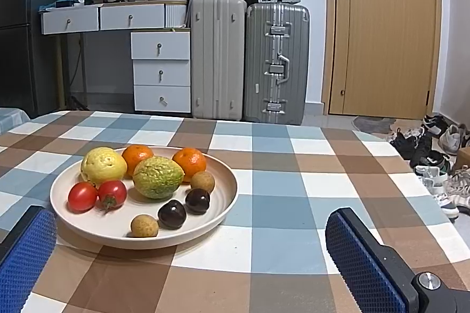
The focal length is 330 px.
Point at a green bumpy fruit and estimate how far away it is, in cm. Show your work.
Location: (159, 176)
Edge pixels: (139, 163), (174, 191)
Size in the image = sqrt((174 - 139)**2 + (191 - 163)**2) = 45 px
Real size ~ 4.6 cm
Distance from the camera = focal length * real size / size in the image = 330 * 4.6 / 45 = 33.7 cm
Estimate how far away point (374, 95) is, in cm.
216.4
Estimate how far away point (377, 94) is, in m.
2.157
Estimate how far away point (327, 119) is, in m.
2.165
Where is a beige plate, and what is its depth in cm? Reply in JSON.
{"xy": [91, 219], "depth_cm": 30.6}
